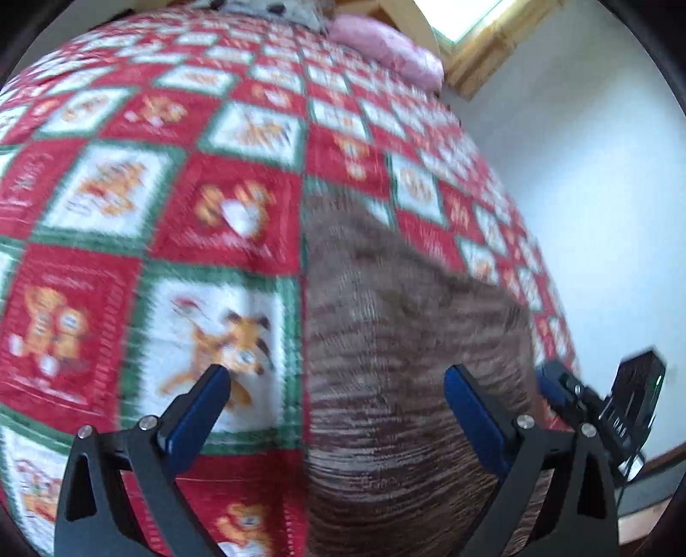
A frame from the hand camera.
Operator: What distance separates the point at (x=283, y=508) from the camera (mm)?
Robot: 91 millimeters or so.
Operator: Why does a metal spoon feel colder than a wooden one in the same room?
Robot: Metal conducts heat away from your hand faster than wood does.
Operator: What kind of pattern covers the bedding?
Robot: Checkered squares with cartoon animals
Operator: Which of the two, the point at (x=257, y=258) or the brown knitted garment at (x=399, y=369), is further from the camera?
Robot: The point at (x=257, y=258) lies farther out.
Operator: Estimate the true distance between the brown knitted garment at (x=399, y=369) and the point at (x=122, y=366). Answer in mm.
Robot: I get 131 millimeters.
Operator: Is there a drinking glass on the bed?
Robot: No, there isn't.
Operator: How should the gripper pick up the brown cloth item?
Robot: Pinch a fold and lift gently
